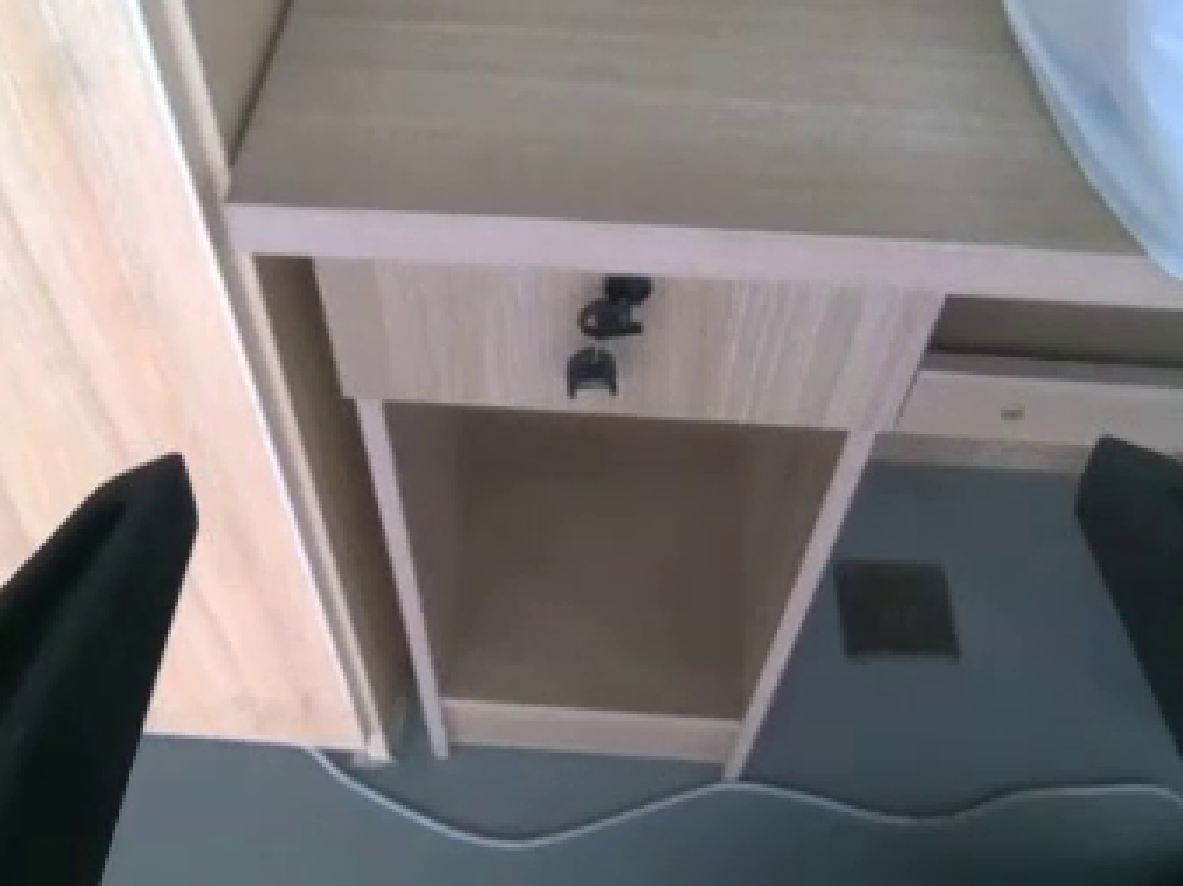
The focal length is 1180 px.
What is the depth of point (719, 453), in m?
1.175
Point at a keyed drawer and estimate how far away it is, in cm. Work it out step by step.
Position in the image: (785, 355)
Endpoints: (330, 331), (911, 360)
Size in pixels = √((911 − 330)² + (360 − 331)²) = 582 px
True size ≈ 28.4 cm
Distance = focal length × true size / size in pixels = 1180 × 28.4 / 582 = 57.6 cm
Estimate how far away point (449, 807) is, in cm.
110.5
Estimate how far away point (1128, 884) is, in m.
1.064
